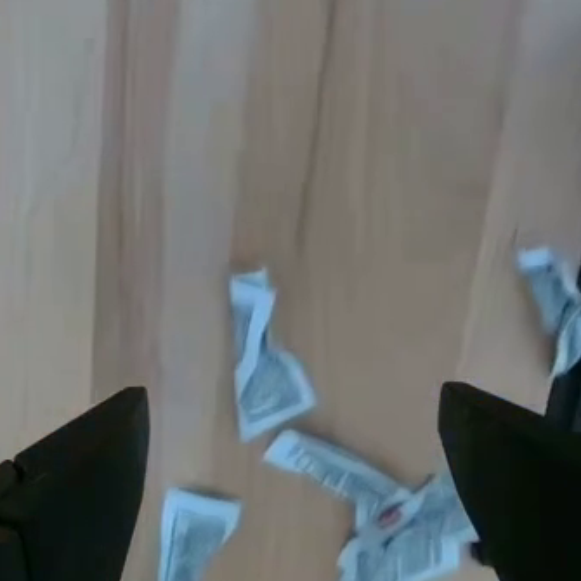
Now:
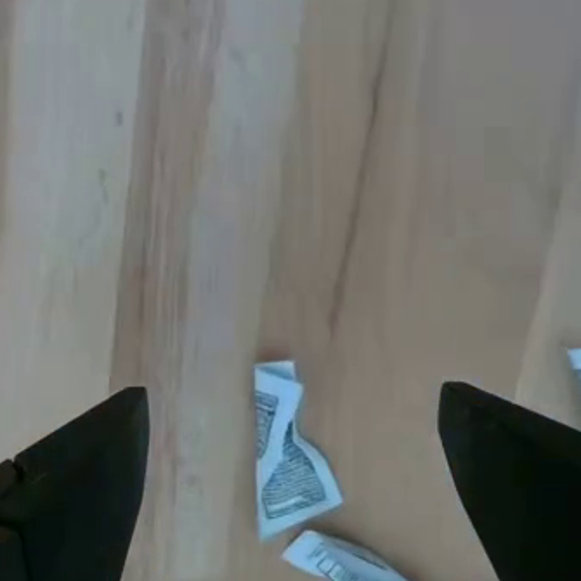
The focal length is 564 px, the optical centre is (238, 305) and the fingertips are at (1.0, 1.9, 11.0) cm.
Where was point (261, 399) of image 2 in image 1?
[237, 308]
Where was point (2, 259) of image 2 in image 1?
out of view
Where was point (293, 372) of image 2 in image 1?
[266, 281]
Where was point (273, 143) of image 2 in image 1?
[239, 63]
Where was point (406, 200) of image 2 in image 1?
[364, 117]
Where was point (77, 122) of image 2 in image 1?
[49, 46]
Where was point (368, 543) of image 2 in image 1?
[341, 440]
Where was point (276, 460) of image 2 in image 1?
[253, 366]
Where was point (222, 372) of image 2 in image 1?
[200, 283]
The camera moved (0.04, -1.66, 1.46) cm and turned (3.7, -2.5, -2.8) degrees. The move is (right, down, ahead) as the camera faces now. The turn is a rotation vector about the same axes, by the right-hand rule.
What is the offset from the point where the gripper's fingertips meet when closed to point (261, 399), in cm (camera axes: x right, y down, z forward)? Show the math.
Match in image 1: (237, 308)
Lens distortion: small
Corrected for the turn = (237, 308) rotated by (-3.7, 2.5, 2.8) degrees = (261, 345)
Parallax in y = 345 - 399 = -54 px
Pixels from centre = 345 - 305 = 40 px
Depth = (focal length × move down - pixels from centre × move ahead) / parallax = (564 × (-1.66) - 40 × 1.46) / (-54) = (-936.24 - 58.4) / (-54) = -994.64 / (-54) = 18.4 cm
Right of the camera = (x - centre x) × depth / focal length = (261 - 238) × 18.4 / 564 = 0.8 cm
Down from the camera = (y - centre y) × depth / focal length = (399 - 305) × 18.4 / 564 = 3.1 cm
From the fingertips = (right, down, depth) - fingertips = (0.8, 3.1, 18.4) - (1.0, 1.9, 11.0) = (-0.2, 1.2, 7.4) cm
Between the fingers? no
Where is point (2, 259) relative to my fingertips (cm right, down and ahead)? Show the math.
Match in image 1: out of view, so can't triangulate
Depth ≈ 17.4 cm
Right of the camera = (x - centre x) × depth / focal length = (2 - 238) × 17.4 / 564 = -7.3 cm
Down from the camera = (y - centre y) × depth / focal length = (259 - 305) × 17.4 / 564 = -1.4 cm
From the fingertips = (right, down, depth) - fingertips = (-7.3, -1.4, 17.4) - (1.0, 1.9, 11.0) = (-8.3, -3.3, 6.4) cm
Between the fingers? no
